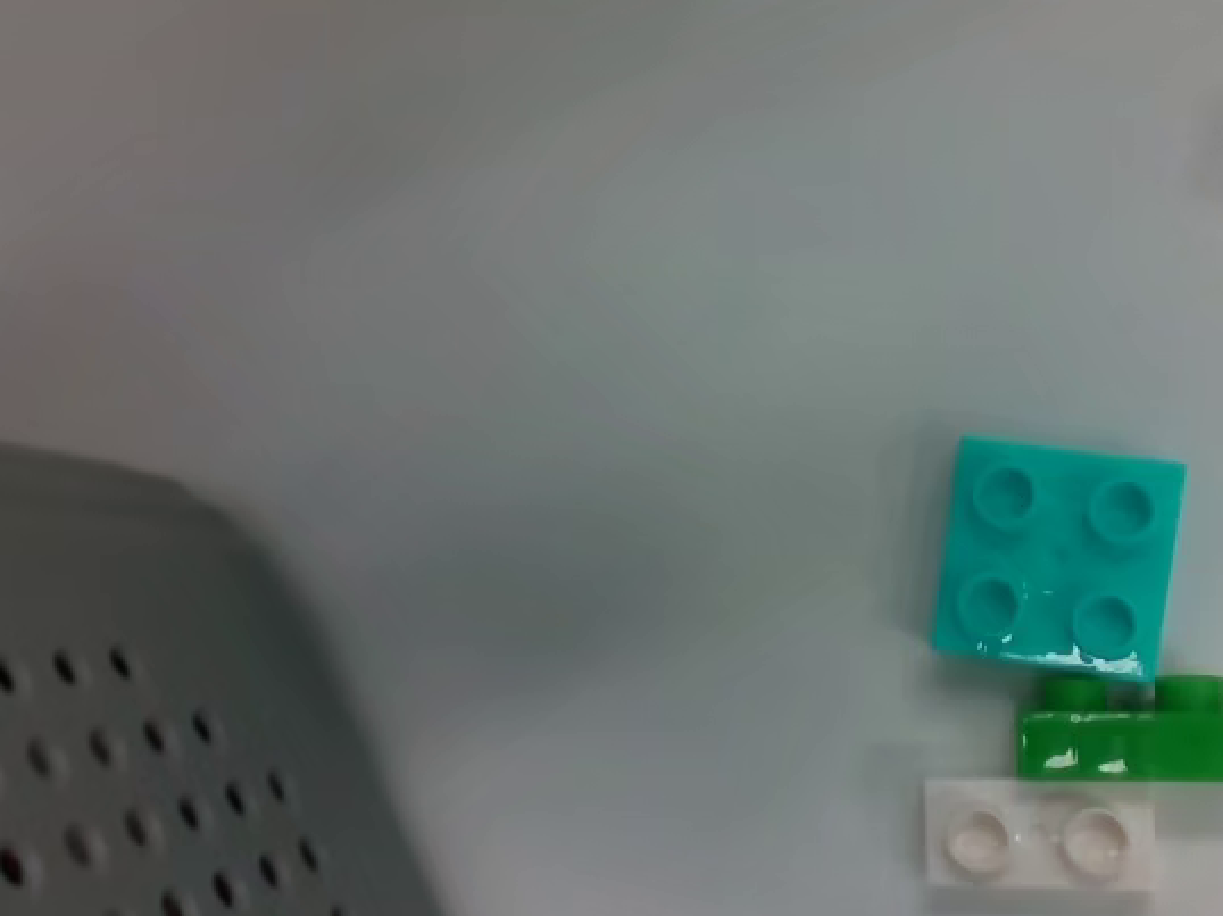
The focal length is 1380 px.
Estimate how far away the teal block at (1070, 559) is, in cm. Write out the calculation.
True size: about 3.0 cm
Endpoints: (947, 542), (1169, 574)
Size in the image = sqrt((1169 - 947)^2 + (574 - 542)^2) = 224 px
Depth = focal length * true size / size in the image = 1380 * 3.0 / 224 = 18.5 cm
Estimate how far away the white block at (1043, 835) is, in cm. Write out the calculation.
True size: about 3.0 cm
Endpoints: (925, 833), (1152, 838)
Size in the image = sqrt((1152 - 925)^2 + (838 - 833)^2) = 227 px
Depth = focal length * true size / size in the image = 1380 * 3.0 / 227 = 18.2 cm
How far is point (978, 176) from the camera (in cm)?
20.3
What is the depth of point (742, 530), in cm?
21.0
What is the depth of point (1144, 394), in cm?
19.8
